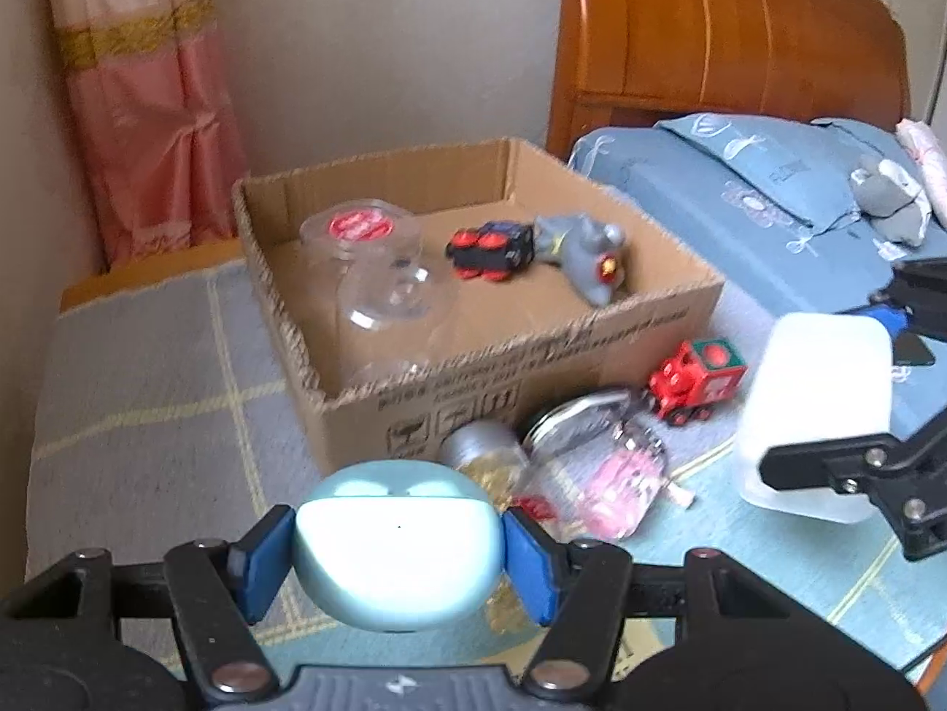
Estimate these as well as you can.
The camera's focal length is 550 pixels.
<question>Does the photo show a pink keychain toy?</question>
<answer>Yes.</answer>
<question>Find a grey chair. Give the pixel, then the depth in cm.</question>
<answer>I can't find the grey chair in this picture.</answer>
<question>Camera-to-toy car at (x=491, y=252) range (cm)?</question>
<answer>About 35.5 centimetres.</answer>
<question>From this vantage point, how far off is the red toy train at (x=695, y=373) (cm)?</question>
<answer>About 27.4 centimetres.</answer>
